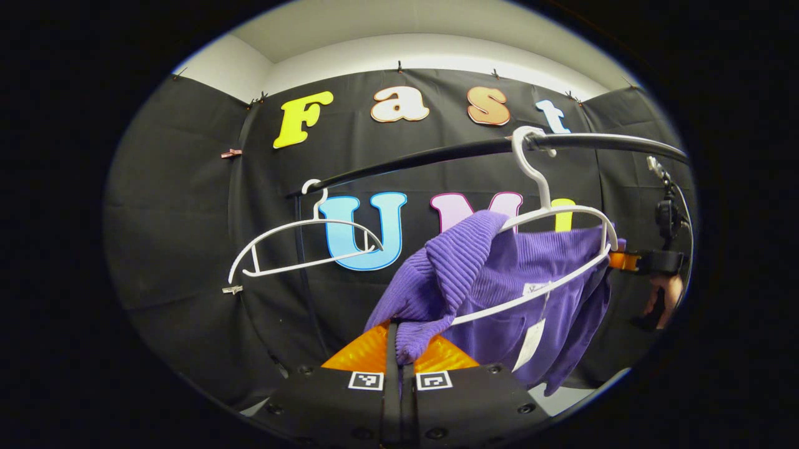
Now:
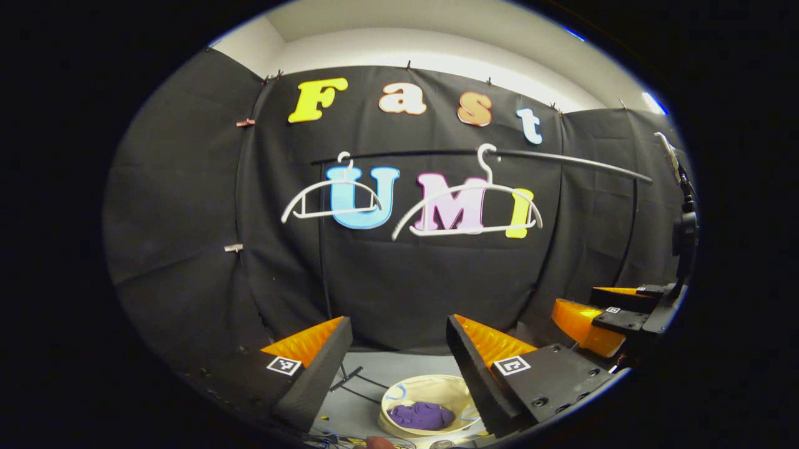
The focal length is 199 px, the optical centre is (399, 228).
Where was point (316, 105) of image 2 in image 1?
[300, 125]
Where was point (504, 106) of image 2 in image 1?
[519, 99]
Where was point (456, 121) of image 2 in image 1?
[468, 122]
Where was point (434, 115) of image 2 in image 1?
[439, 118]
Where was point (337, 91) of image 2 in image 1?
[322, 106]
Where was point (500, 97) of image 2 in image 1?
[513, 90]
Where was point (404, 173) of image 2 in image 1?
[412, 197]
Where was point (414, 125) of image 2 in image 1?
[418, 133]
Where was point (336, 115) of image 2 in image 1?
[324, 133]
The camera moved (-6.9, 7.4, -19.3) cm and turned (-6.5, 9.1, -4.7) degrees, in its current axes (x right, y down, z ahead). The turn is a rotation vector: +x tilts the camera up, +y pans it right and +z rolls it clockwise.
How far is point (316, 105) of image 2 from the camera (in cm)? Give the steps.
In image 1: (300, 125)
Lens distortion: too large to triangulate
Depth: about 74.1 cm
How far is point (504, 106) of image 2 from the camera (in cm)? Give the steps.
In image 1: (519, 99)
Lens distortion: too large to triangulate
Depth: about 82.3 cm
